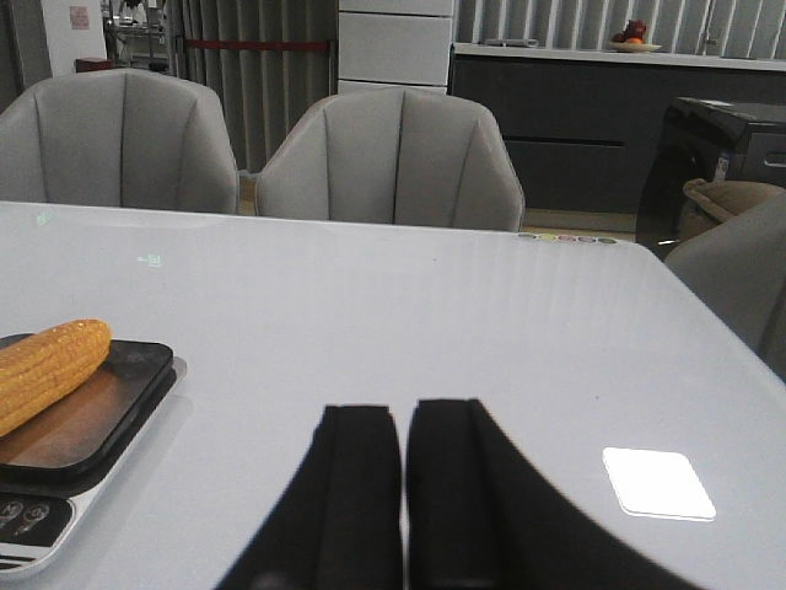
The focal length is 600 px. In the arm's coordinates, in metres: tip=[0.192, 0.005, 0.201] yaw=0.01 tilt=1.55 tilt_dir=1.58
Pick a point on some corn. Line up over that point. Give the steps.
Corn: at (43, 370)
Going straight down, the gripper lands at: (404, 446)
Error right in the image ≈ -0.210 m
Error up in the image ≈ 0.220 m
Image right, in the arm's axes = (cos(yaw), sin(yaw)) = (cos(0.01), sin(0.01)) = (1.000, 0.010)
Image up, in the arm's axes = (-sin(yaw), cos(yaw)) = (-0.010, 1.000)
Move = error right × image right + error up × image up = -0.210 × (1.000, 0.010) + 0.220 × (-0.010, 1.000) = (-0.212, 0.218) m
Target = tip + move = (0.192, 0.005) + (-0.212, 0.218) = (-0.020, 0.223) m
Distance to move = √((-0.212)² + 0.218²) = 0.304 m
Lined up before moving (within 0.02 m)? 0.304 ≥ 0.02, so no
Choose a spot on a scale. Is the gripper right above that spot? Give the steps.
Scale: at (92, 419)
Going straight down, the gripper lands at: (404, 446)
Error right in the image ≈ -0.183 m
Error up in the image ≈ 0.214 m
Image right, in the arm's axes = (cos(yaw), sin(yaw)) = (cos(0.01), sin(0.01)) = (1.000, 0.010)
Image up, in the arm's axes = (-sin(yaw), cos(yaw)) = (-0.010, 1.000)
Move = error right × image right + error up × image up = -0.183 × (1.000, 0.010) + 0.214 × (-0.010, 1.000) = (-0.185, 0.212) m
Target = tip + move = (0.192, 0.005) + (-0.185, 0.212) = (0.007, 0.217) m
Distance to move = √((-0.185)² + 0.212²) = 0.281 m
Lined up (within 0.02 m)? 0.281 ≥ 0.02, so no
